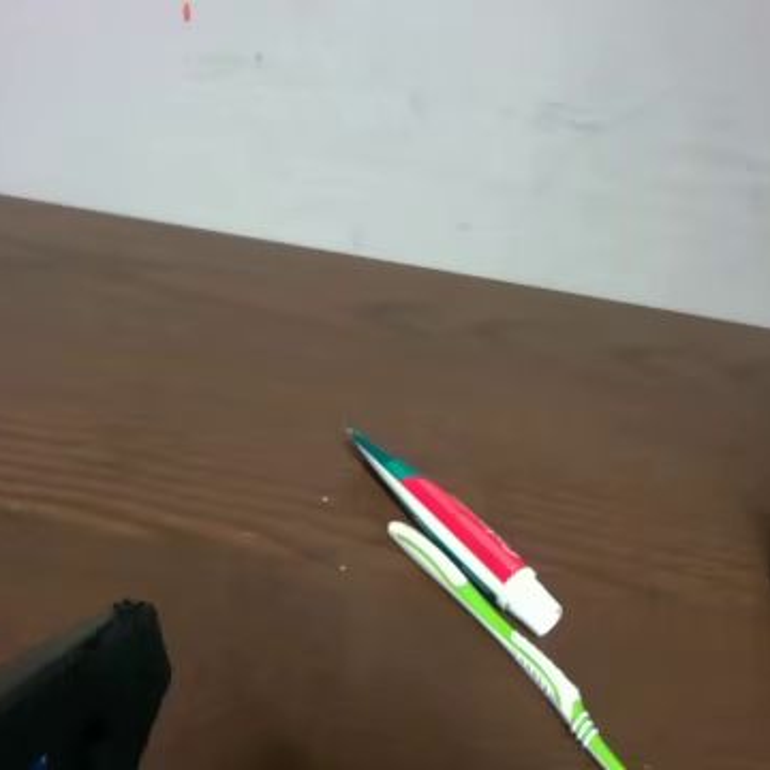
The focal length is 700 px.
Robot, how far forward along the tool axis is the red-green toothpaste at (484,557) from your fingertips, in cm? Still 17.7 cm.
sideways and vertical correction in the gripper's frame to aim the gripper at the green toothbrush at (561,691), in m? Aligning the claw with the green toothbrush at (561,691) in the tool frame takes 0.033 m to the right and 0.157 m down.
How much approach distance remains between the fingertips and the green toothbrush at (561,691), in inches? 4.8 in in the pointing direction.
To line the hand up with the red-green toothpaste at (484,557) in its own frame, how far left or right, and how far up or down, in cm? The gripper should go 0.3 cm to the right and 13.5 cm down.
